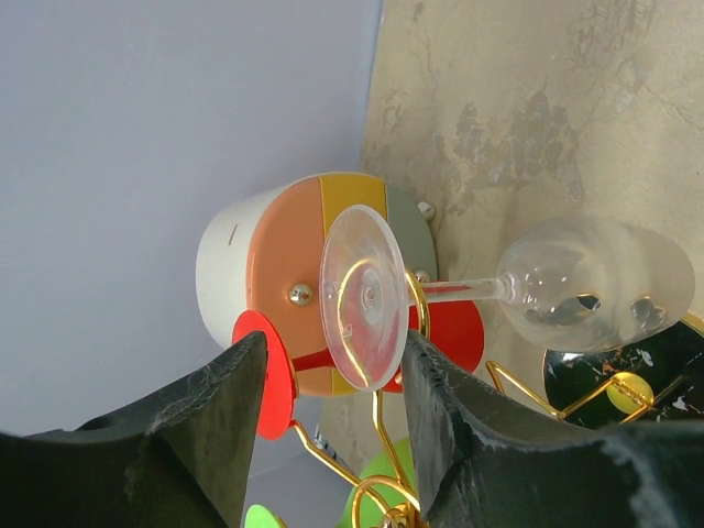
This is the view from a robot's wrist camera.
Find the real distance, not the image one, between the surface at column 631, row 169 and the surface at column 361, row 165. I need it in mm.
371 mm
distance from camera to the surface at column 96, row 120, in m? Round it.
0.46 m
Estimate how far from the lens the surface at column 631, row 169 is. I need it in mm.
359 mm
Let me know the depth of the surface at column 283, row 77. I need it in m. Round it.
0.56 m
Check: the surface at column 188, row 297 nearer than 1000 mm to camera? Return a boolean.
true
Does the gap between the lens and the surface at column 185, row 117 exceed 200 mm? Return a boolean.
true
